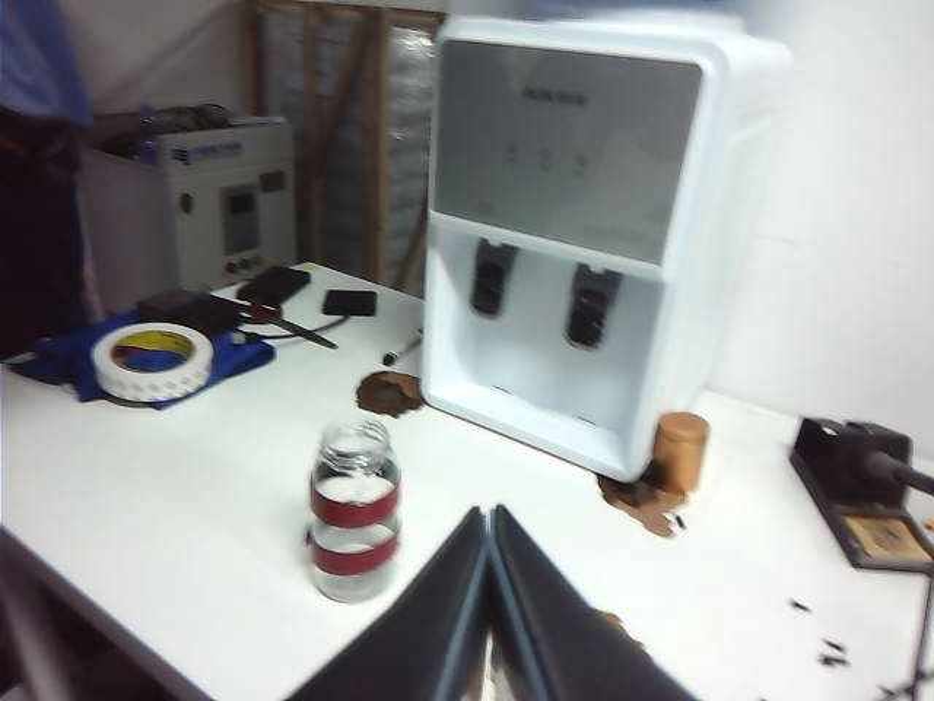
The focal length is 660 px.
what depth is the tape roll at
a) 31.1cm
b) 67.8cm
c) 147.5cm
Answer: b
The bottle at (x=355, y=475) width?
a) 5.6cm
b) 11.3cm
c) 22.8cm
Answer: a
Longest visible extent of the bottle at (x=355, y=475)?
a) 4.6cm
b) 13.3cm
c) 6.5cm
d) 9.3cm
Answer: b
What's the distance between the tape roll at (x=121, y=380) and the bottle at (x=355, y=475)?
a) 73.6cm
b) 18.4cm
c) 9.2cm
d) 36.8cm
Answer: d
